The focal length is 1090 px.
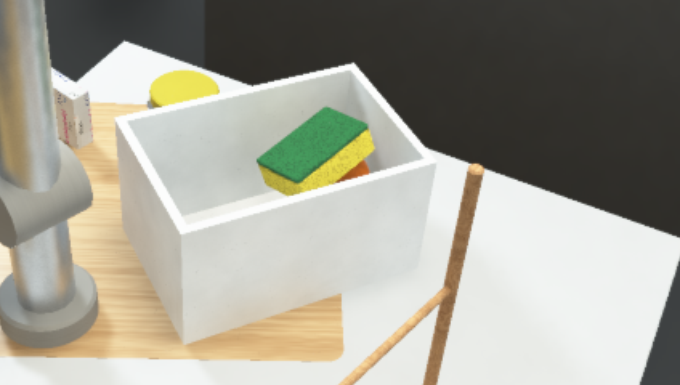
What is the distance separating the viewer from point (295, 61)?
184.2 cm

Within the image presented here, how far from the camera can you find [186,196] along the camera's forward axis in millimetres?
1337

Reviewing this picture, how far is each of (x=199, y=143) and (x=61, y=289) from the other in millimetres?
239

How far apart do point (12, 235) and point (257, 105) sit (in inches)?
13.56

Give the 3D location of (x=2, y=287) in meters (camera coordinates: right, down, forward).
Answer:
(-0.366, 0.104, 1.204)

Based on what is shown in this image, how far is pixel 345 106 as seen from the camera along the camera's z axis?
136.6 cm

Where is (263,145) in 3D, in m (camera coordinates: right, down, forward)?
(-0.093, -0.058, 1.342)

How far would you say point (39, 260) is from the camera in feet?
3.704

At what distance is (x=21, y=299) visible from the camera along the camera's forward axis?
1.177 m

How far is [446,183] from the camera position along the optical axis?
1.446 metres

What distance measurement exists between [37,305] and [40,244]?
0.091 m

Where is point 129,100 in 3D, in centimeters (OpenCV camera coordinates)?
(-29.0, -12.7, 152.3)

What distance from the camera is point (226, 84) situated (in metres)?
1.569

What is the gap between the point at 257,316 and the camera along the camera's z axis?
1237 millimetres

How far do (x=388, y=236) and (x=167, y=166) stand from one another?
0.273m

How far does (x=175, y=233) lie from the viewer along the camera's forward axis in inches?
43.83
